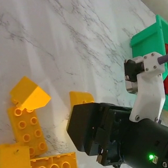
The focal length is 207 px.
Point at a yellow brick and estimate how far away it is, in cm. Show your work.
Pixel: (81, 99)
Edge pixels: (70, 101), (94, 99)
Size in pixels = √((94 − 70)² + (101 − 99)²) = 24 px
Real size ≈ 3.7 cm
Depth = focal length × real size / size in pixels = 207 × 3.7 / 24 = 31.9 cm
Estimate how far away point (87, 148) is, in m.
0.236
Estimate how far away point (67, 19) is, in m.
0.371
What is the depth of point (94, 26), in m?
0.412
